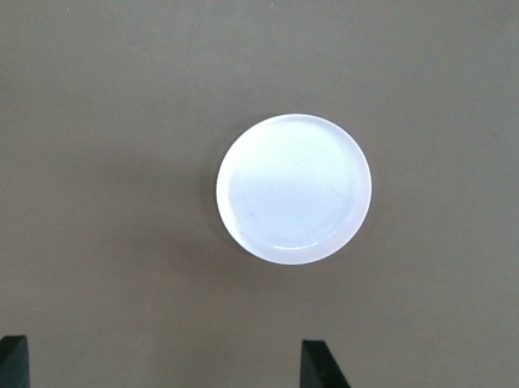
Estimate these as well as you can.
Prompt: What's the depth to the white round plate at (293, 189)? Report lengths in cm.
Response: 56.9

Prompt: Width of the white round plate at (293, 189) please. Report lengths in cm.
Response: 18.7

